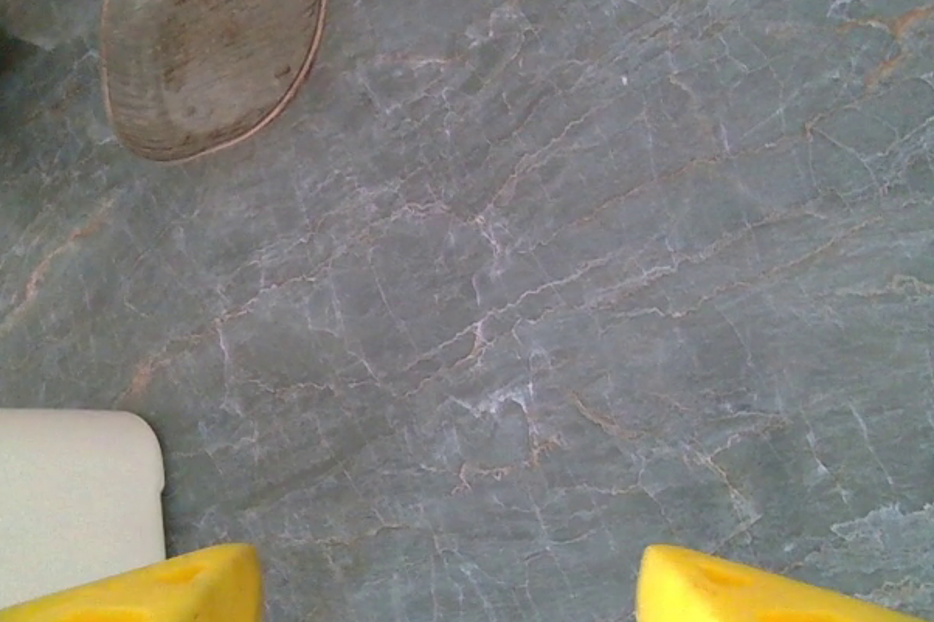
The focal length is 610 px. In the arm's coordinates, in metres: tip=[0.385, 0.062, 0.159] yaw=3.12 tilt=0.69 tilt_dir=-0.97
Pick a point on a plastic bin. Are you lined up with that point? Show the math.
Plastic bin: at (39, 506)
Spot straight below the gripper: (618, 476)
Error right in the image ≈ -0.219 m
Error up in the image ≈ -0.017 m
Image right, in the arm's axes = (cos(yaw), sin(yaw)) = (cos(3.12), sin(3.12)) = (-1.000, 0.022)
Image up, in the arm's axes = (-sin(yaw), cos(yaw)) = (-0.022, -1.000)
Move = error right × image right + error up × image up = -0.219 × (-1.000, 0.022) + (-0.017) × (-0.022, -1.000) = (0.219, 0.012) m
Goal = tip + move = (0.385, 0.062) + (0.219, 0.012) = (0.604, 0.074) m
Distance to move = √(0.219² + 0.012²) = 0.219 m
Lined up (within 0.02 m)? 0.219 ≥ 0.02, so no
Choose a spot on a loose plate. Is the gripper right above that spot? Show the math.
Loose plate: at (210, 56)
Spot straight below the gripper: (618, 476)
Error right in the image ≈ -0.202 m
Error up in the image ≈ 0.208 m
Image right, in the arm's axes = (cos(yaw), sin(yaw)) = (cos(3.12), sin(3.12)) = (-1.000, 0.022)
Image up, in the arm's axes = (-sin(yaw), cos(yaw)) = (-0.022, -1.000)
Move = error right × image right + error up × image up = -0.202 × (-1.000, 0.022) + 0.208 × (-0.022, -1.000) = (0.197, -0.212) m
Goal = tip + move = (0.385, 0.062) + (0.197, -0.212) = (0.582, -0.150) m
Distance to move = √(0.197² + (-0.212)²) = 0.289 m
Lined up (within 0.02 m)? 0.289 ≥ 0.02, so no
